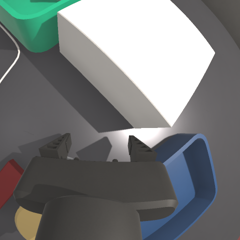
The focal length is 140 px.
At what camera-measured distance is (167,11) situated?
14.6 centimetres

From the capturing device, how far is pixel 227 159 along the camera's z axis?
0.296 m

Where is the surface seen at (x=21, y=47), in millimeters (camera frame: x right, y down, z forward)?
(-145, -109, 158)

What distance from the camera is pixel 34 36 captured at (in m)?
0.129

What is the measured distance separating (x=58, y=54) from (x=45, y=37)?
1.47 inches

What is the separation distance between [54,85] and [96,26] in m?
0.100

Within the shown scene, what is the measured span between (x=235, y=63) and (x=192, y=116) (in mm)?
347

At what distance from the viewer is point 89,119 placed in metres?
0.187

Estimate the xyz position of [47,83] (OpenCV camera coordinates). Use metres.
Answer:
(-0.097, -0.049, 0.171)

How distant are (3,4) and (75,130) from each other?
192 mm

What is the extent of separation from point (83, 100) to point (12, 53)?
136 mm

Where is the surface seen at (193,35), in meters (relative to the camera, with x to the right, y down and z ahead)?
(0.105, -0.117, 0.157)

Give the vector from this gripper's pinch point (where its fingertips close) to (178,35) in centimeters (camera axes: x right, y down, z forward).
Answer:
(9.9, -12.7, -2.2)

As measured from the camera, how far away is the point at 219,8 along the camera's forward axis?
0.325m

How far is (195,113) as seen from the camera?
0.255 metres

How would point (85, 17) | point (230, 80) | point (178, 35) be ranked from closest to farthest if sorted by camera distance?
point (85, 17) < point (178, 35) < point (230, 80)

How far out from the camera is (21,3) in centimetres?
15.2

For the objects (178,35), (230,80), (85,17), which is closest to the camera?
(85,17)

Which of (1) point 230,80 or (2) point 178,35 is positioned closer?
(2) point 178,35

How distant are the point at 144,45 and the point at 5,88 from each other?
0.610 feet

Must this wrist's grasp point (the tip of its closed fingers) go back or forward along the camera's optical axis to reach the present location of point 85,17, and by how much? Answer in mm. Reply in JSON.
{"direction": "back", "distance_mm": 60}

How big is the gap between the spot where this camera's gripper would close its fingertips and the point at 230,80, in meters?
0.418

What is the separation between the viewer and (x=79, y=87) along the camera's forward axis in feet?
0.607

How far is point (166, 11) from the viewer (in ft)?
0.476
